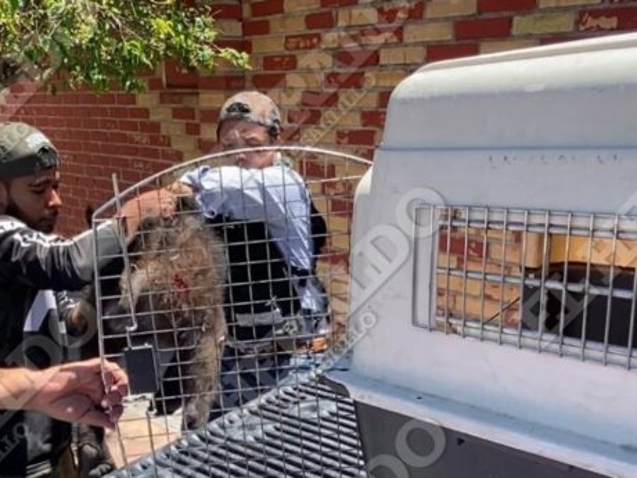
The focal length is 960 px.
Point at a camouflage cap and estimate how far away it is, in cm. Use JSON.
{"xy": [9, 154], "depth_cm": 248.3}
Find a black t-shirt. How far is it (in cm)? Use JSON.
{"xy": [15, 326], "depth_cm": 252.3}
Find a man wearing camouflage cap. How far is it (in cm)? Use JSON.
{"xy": [24, 312], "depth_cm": 252.3}
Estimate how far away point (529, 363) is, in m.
1.447
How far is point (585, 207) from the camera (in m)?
1.364
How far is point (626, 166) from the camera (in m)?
1.335
